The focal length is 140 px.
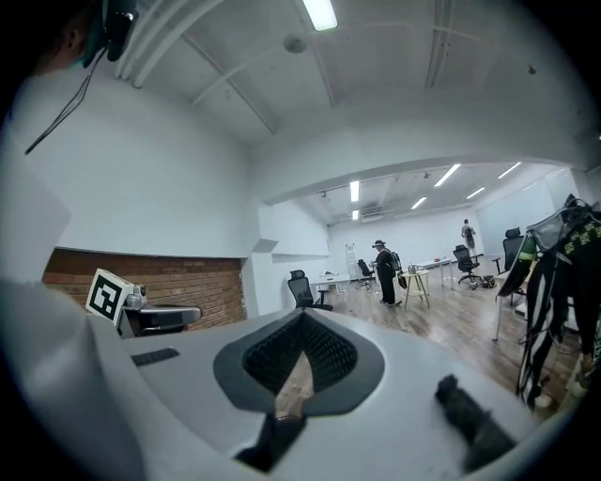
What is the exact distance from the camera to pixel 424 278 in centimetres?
330.5

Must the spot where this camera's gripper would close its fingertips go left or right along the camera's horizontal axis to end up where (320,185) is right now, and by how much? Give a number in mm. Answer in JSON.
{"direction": "right", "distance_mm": 220}

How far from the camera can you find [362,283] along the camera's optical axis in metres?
5.75

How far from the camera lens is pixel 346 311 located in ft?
10.14

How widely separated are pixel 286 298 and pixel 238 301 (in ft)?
3.90

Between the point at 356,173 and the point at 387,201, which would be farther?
the point at 387,201

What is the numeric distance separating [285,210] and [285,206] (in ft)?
0.39

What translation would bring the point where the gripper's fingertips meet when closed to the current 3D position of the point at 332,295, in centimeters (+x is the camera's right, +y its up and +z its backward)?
(106.9, -186.8, -463.9)

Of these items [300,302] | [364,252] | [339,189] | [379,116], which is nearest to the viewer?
[379,116]

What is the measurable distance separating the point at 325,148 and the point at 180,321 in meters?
1.90

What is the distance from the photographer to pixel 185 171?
99.2 centimetres

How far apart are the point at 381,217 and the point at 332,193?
2.81 meters

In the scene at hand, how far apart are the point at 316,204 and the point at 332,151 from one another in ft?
10.82

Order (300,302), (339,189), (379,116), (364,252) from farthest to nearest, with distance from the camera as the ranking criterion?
(364,252), (339,189), (300,302), (379,116)

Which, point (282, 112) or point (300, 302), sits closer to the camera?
point (282, 112)

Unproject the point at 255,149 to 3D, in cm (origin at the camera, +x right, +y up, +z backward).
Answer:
(-72.1, 140.4, -191.3)

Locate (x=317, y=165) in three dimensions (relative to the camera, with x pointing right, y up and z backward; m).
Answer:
(0.179, 0.881, -1.548)

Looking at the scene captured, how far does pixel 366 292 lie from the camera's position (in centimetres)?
434.8

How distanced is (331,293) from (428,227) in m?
4.96

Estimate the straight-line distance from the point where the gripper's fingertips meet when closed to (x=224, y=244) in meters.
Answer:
1.48

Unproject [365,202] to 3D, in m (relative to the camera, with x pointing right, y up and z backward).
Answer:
(2.499, 1.521, -5.251)

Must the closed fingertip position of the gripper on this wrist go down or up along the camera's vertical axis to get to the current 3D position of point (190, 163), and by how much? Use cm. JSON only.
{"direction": "up", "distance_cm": 77.9}

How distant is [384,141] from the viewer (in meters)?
1.29

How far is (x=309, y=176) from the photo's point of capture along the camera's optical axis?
5.170 feet

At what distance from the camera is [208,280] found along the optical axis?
1216 millimetres

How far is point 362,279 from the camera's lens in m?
6.22

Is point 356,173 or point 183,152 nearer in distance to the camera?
point 183,152
